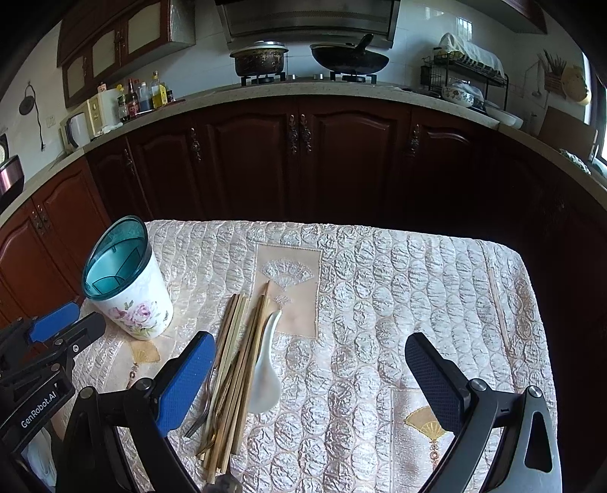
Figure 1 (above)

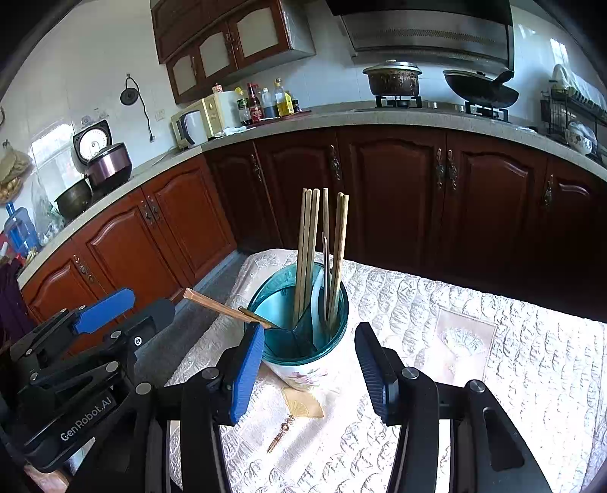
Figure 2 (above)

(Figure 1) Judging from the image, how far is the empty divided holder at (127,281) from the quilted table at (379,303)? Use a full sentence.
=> The estimated distance from the quilted table at (379,303) to the empty divided holder at (127,281) is 0.326 meters.
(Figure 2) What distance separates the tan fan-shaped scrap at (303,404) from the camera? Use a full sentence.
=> The tan fan-shaped scrap at (303,404) lies at roughly 0.283 meters from the camera.
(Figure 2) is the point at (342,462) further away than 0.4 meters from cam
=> No.
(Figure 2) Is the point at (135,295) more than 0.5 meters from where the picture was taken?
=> Yes.
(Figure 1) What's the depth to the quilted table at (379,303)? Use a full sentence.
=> As far as I can tell, the quilted table at (379,303) is 0.316 meters from the camera.
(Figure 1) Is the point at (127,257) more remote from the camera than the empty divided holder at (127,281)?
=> Yes.
